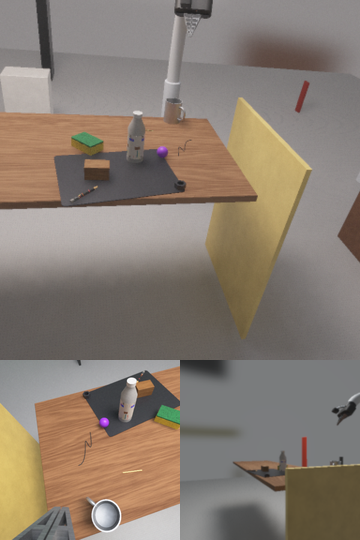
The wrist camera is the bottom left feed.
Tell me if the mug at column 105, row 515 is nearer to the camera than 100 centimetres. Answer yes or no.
yes
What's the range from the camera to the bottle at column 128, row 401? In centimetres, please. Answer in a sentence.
From the lens, the bottle at column 128, row 401 is about 44.5 centimetres away.
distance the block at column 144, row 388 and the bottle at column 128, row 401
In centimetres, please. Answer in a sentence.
In the real scene, the block at column 144, row 388 and the bottle at column 128, row 401 are separated by 18.6 centimetres, point to point.
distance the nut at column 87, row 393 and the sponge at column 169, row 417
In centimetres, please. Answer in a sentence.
The vector from the nut at column 87, row 393 to the sponge at column 169, row 417 has a length of 38.2 centimetres.
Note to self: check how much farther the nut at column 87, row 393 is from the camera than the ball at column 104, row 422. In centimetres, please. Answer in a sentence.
The front-to-back separation from the ball at column 104, row 422 back to the nut at column 87, row 393 is 12.2 centimetres.
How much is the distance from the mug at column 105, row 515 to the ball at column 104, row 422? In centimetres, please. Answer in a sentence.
Measured in 3D, the distance from the mug at column 105, row 515 to the ball at column 104, row 422 is 32.7 centimetres.
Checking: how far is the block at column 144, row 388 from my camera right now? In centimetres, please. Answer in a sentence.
The camera is separated from the block at column 144, row 388 by 56.0 centimetres.
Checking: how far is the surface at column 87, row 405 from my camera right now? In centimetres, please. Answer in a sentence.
Judging by eye, the surface at column 87, row 405 is 61.5 centimetres from the camera.
